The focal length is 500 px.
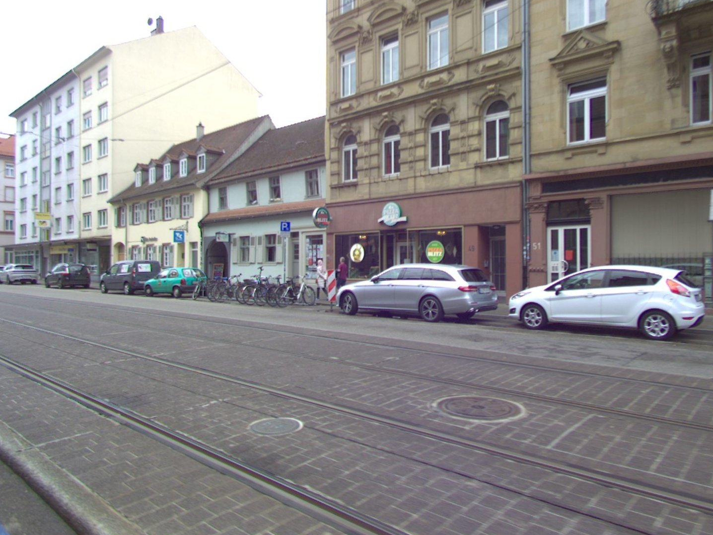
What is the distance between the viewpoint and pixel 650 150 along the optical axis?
13919mm

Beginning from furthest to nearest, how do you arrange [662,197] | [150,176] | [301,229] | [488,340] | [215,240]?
[150,176] → [215,240] → [301,229] → [662,197] → [488,340]

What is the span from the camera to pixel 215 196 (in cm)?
2972

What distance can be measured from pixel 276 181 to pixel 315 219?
5904 millimetres

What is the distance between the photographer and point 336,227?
859 inches

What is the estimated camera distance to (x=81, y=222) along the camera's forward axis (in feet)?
141

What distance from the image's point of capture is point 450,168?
1817 centimetres

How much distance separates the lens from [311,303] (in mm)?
18701

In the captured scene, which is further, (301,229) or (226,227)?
(226,227)

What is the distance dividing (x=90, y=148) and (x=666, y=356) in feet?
147

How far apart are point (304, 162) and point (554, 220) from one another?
42.1 feet

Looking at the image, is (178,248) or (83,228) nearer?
(178,248)

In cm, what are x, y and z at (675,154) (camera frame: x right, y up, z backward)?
(874, 300, -1348)

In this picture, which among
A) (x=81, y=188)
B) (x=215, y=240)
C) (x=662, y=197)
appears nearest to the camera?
(x=662, y=197)

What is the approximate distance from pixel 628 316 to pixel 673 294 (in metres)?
0.90

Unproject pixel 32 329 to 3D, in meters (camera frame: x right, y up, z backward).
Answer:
(-7.16, -1.32, -10.99)

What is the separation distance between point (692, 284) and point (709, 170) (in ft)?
17.1

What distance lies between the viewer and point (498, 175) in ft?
55.6

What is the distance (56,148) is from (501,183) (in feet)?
151

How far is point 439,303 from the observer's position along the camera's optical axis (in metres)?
12.4

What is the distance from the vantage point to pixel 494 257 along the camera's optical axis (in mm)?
17847

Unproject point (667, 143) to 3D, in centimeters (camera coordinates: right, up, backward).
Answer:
(862, 335, -1364)

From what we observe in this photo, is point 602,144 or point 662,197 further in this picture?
point 602,144
